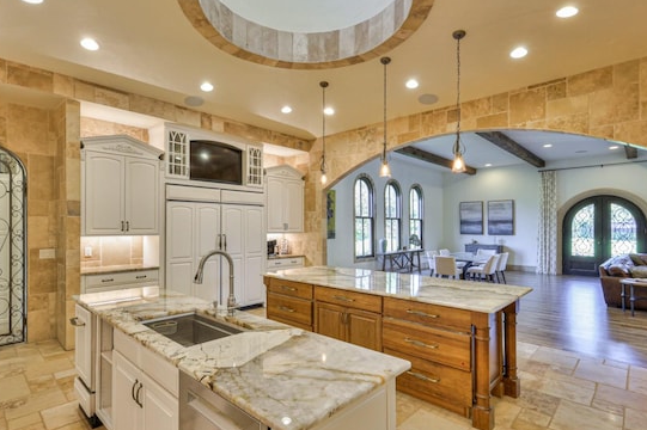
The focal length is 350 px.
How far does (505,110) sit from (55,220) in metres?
5.45

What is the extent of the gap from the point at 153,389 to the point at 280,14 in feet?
10.9

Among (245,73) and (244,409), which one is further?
(245,73)

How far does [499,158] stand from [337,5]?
7.86m

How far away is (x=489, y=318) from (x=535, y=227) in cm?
942

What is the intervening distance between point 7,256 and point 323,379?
4419mm

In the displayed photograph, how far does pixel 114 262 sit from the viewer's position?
442cm

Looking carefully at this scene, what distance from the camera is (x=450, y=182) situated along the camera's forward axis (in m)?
12.2

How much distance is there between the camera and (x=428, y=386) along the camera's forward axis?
8.59 ft

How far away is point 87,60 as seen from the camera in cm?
335

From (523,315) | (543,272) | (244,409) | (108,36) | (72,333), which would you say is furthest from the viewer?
(543,272)

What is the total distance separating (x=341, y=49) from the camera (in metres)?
3.59

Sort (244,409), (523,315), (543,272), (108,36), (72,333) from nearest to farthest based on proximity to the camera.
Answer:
(244,409), (108,36), (72,333), (523,315), (543,272)

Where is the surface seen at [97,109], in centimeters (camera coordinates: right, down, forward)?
(-263, -123, 399)

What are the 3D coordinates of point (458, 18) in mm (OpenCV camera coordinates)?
(1080, -1581, 2924)

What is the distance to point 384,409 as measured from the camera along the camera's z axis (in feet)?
4.38

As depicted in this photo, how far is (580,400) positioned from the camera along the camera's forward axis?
9.16 feet

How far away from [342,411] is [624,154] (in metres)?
10.9

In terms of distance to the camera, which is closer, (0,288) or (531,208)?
(0,288)

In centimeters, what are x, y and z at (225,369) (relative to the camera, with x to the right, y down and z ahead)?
(-37, 58, 127)

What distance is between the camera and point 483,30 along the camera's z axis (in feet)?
10.2

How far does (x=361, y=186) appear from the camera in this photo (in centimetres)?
909

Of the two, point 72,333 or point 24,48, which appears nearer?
point 24,48
